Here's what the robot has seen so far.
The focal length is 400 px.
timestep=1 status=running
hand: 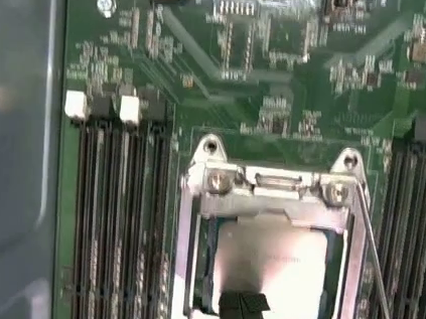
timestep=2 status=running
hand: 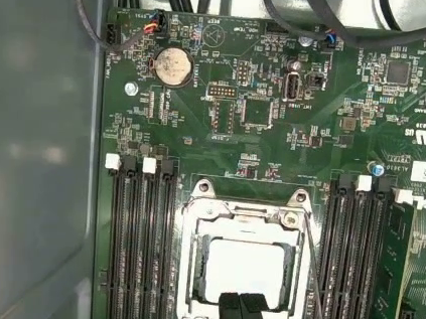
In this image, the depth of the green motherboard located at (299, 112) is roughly 22.5 cm.
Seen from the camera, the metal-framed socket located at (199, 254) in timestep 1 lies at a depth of 16.5 cm.
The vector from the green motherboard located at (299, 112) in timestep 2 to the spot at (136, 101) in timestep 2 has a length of 9.3 cm.
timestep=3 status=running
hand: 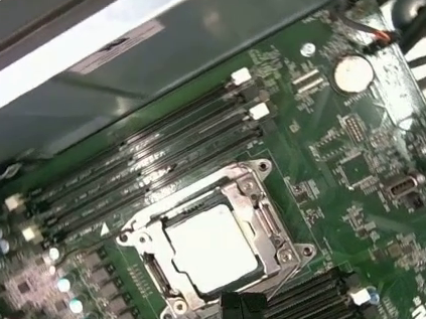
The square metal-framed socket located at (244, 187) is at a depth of 22.8 cm.
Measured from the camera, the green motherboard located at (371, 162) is 22.6 cm away.
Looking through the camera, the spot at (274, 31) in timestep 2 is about 22.0 cm away.
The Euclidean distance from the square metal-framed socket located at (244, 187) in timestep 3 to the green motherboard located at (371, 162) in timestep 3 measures 7.4 cm.
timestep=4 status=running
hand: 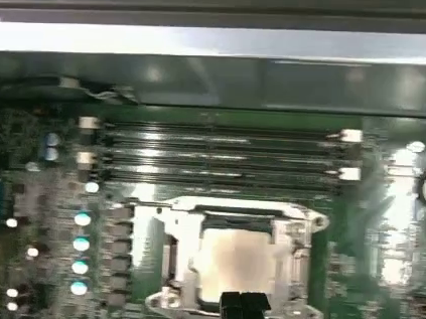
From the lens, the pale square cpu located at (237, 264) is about 23.1 cm away.
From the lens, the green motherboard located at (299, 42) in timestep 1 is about 15.6 cm away.
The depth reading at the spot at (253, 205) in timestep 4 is 23.5 cm.
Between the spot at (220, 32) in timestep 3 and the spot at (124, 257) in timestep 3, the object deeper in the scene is the spot at (124, 257) in timestep 3.
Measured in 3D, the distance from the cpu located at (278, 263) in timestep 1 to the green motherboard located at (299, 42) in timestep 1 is 8.8 cm.
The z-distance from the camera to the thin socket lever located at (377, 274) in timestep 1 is 16.3 cm.
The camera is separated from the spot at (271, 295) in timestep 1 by 16.0 cm.
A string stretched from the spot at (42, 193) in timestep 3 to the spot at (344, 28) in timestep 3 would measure 20.1 cm.
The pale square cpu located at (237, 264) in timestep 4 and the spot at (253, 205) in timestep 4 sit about 3.5 cm from each other.
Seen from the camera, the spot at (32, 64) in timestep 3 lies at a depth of 8.4 cm.
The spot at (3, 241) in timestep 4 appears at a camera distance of 23.9 cm.
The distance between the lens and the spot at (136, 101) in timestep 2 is 23.1 cm.
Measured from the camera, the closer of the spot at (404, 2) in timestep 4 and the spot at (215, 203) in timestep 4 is the spot at (404, 2) in timestep 4.
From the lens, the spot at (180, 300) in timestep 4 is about 23.8 cm away.
